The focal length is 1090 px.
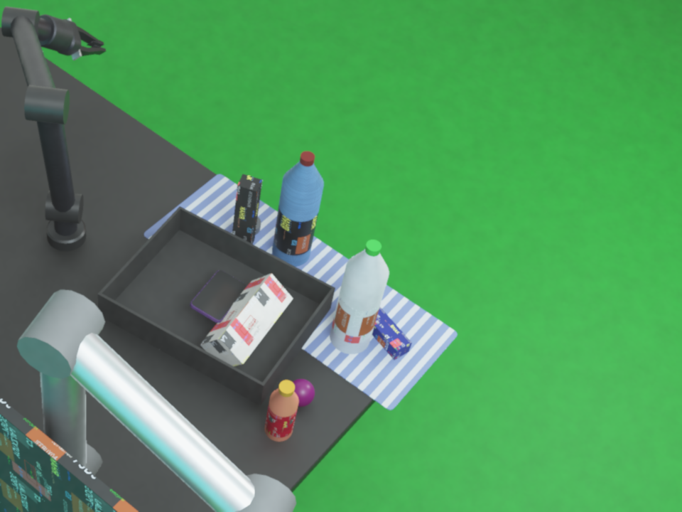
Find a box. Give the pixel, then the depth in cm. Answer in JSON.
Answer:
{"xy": [247, 321], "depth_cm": 224.2}

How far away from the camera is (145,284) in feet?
7.790

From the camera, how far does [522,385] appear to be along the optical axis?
3.250 meters

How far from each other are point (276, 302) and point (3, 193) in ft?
2.297

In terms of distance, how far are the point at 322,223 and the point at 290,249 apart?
1.125m

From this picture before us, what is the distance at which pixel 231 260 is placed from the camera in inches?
96.48

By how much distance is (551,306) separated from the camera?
3.460 metres

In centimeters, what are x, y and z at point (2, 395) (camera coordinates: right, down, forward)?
(-66.8, 27.6, 215.6)

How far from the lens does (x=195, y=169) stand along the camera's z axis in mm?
2618

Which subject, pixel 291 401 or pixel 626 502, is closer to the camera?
pixel 291 401

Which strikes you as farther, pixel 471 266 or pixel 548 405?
pixel 471 266

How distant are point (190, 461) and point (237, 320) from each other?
646 mm

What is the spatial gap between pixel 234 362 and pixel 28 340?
0.702 m

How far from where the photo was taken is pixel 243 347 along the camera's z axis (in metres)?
2.219

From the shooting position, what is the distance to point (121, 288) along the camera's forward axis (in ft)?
7.671

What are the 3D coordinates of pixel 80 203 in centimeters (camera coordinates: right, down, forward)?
(-55.8, -11.3, 234.1)

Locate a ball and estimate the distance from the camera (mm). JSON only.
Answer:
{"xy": [304, 392], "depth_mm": 2201}

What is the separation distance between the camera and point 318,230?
352.2 centimetres

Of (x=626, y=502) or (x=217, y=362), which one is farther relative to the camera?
(x=626, y=502)
